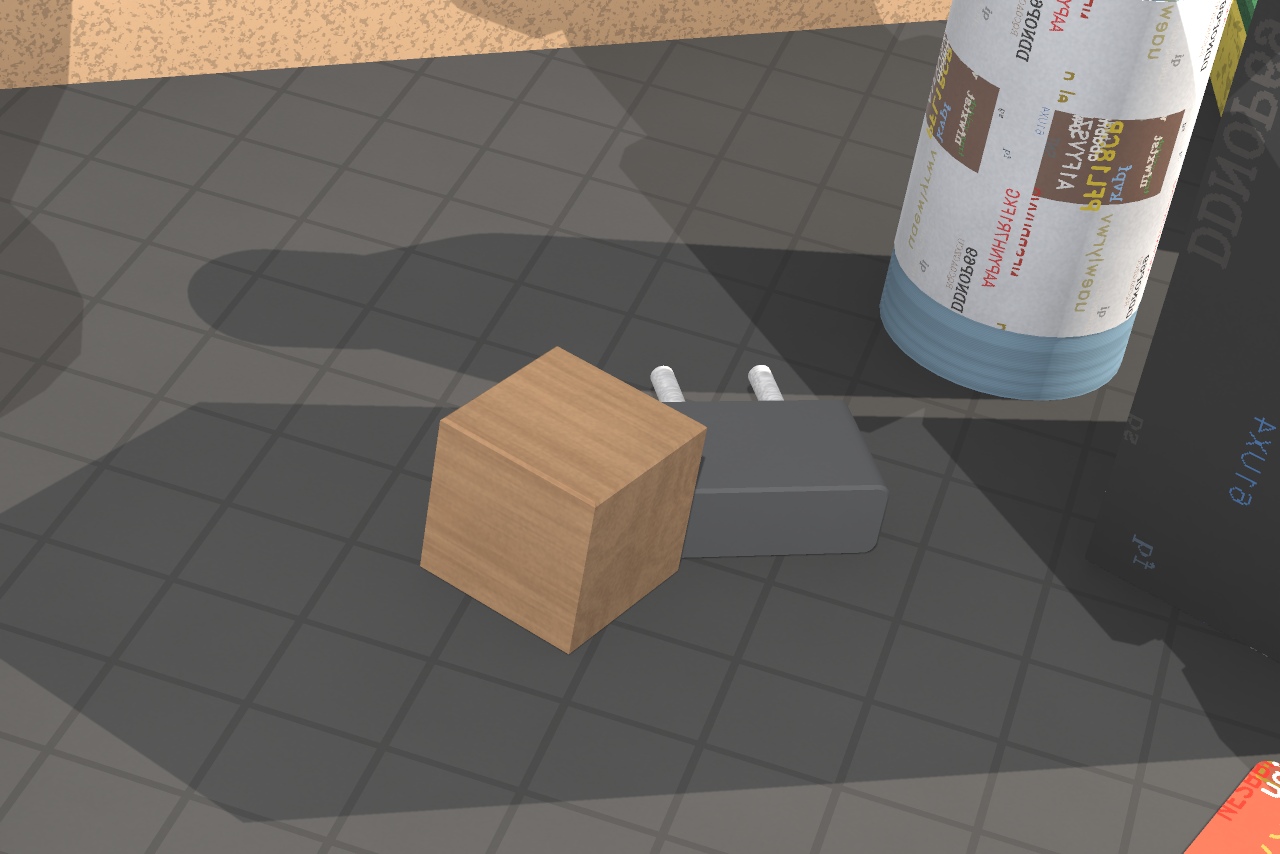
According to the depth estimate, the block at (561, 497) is 45.2cm from the camera.
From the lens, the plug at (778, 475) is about 49.1cm away.
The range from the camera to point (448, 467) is 46.5cm.
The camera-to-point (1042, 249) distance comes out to 53.0cm.
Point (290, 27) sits 60.6cm from the camera.
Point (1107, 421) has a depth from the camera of 54.8cm.
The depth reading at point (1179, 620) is 50.0cm.
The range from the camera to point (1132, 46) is 50.5cm.
